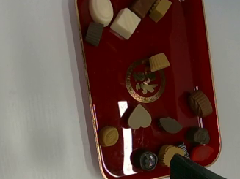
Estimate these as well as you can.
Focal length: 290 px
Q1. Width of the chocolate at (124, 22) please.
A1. 2.6 cm.

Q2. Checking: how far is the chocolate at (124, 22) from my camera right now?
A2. 33.0 cm.

